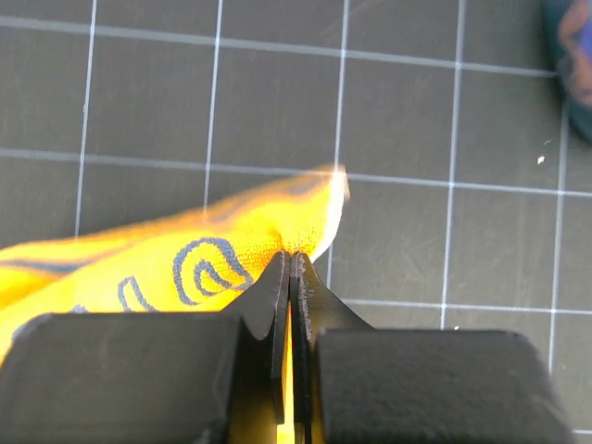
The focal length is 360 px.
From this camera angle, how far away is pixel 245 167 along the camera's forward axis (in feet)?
1.015

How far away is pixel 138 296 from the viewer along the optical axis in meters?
0.247

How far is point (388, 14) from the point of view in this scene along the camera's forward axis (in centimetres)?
31.9

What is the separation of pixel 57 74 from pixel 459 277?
38.6 cm

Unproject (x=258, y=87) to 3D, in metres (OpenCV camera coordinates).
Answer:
(-0.033, -0.115, 0.311)

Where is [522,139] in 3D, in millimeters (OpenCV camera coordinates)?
(206, -75, 327)

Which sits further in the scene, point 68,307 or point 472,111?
point 472,111

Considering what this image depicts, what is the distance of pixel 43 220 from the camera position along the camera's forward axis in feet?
0.977

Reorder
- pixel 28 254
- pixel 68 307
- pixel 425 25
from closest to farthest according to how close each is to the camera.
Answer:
pixel 68 307
pixel 28 254
pixel 425 25

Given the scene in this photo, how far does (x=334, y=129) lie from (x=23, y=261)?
11.00 inches

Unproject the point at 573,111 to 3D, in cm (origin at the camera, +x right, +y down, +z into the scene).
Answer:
(25.0, -9.9, 32.3)

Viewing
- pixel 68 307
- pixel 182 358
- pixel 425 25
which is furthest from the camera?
pixel 425 25

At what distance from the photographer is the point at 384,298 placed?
317 millimetres

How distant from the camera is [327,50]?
12.41 inches

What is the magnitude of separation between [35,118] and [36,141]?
0.019 m

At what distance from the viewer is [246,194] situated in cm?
30.9

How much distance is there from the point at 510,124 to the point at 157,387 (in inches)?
14.73

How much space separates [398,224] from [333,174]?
72 millimetres

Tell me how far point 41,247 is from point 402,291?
1.004 ft

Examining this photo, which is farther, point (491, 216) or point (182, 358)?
point (491, 216)

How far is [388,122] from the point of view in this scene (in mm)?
318

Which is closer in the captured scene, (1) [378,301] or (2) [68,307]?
(2) [68,307]

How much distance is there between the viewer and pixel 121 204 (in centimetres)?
30.2
